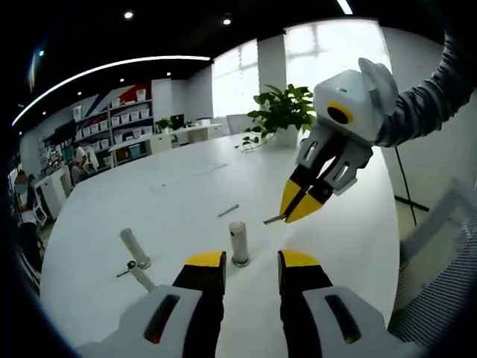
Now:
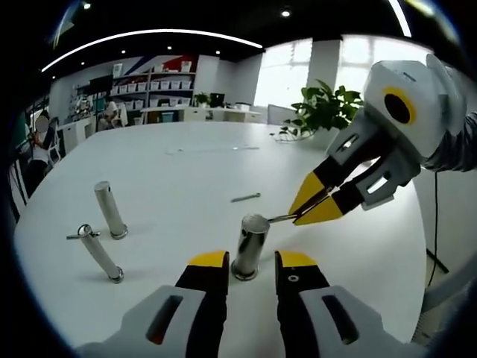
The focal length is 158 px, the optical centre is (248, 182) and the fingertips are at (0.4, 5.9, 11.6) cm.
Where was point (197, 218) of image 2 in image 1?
[197, 236]
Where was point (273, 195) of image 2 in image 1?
[251, 202]
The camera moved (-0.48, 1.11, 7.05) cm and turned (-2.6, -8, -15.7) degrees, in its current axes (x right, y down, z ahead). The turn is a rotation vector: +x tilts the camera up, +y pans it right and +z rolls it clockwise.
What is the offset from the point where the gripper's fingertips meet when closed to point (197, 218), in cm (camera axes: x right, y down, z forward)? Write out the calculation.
Same point in image 1: (197, 236)
Lens distortion: too large to triangulate
Estimated depth ~ 18.8 cm
Right of the camera ~ -6.4 cm
Down from the camera ~ 4.5 cm
From the fingertips = (right, down, depth) - fingertips = (-6.4, 4.5, 18.8) - (0.4, 5.9, 11.6) = (-6.8, -1.4, 7.2) cm
Between the fingers? no
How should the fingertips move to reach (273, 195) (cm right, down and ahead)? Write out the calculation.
Same point in image 1: (251, 202)
Lens distortion: small
With the camera's turn undone = (251, 202) rotated by (2.6, 8, 15.7) degrees = (268, 198)
Shift in x = 268 - 273 = -5 px, too small to triangulate
Estimated depth ~ 26.5 cm
Right of the camera = (x - centre x) * depth / focal length = (273 - 248) * 26.5 / 158 = 4.2 cm
Down from the camera = (y - centre y) * depth / focal length = (195 - 182) * 26.5 / 158 = 2.2 cm
From the fingertips = (right, down, depth) - fingertips = (4.2, 2.2, 26.5) - (0.4, 5.9, 11.6) = (3.8, -3.7, 14.9) cm
Between the fingers? no
